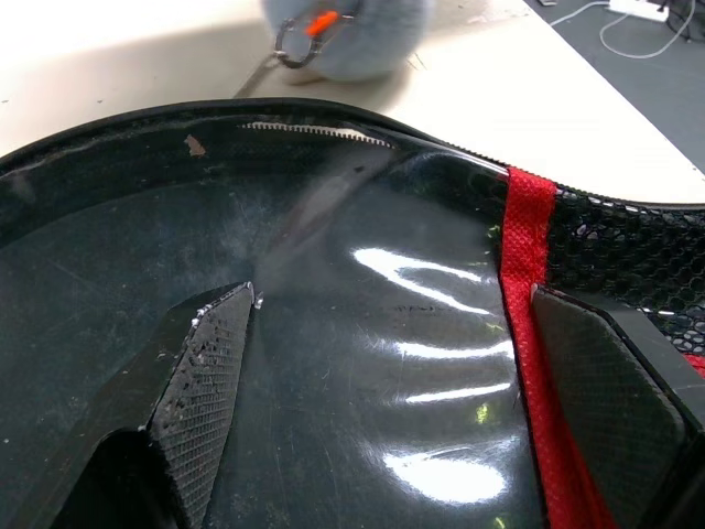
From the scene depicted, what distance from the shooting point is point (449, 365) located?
9.9cm

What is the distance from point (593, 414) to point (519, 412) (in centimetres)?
2.1

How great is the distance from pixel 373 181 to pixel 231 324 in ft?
0.178

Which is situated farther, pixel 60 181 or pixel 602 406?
pixel 60 181

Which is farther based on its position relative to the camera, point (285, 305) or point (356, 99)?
point (356, 99)

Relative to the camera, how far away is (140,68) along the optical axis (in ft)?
0.529

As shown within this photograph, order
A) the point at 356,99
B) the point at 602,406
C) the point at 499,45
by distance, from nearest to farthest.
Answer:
the point at 602,406 → the point at 356,99 → the point at 499,45

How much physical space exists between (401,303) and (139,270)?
0.066 m

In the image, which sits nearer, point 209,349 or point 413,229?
point 209,349

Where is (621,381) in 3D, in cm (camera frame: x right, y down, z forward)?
(4.3, 1.8, 6.8)

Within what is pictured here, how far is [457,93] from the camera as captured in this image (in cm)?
16.5

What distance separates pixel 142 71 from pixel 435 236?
0.128 metres

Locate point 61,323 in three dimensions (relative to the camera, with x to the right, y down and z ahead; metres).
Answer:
(-0.068, 0.013, 0.101)

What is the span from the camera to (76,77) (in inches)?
6.15

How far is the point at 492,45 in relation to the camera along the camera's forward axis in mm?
186

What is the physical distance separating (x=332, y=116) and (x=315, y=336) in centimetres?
5.8

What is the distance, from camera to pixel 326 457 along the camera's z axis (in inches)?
3.44

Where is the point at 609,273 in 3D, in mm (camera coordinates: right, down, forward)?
(63, 1, 105)

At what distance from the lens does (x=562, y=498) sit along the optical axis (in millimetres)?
84

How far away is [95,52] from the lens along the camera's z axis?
0.547 ft

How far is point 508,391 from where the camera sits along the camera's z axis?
96 mm

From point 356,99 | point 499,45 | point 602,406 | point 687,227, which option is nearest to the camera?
point 602,406

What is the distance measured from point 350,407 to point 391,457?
0.013 meters
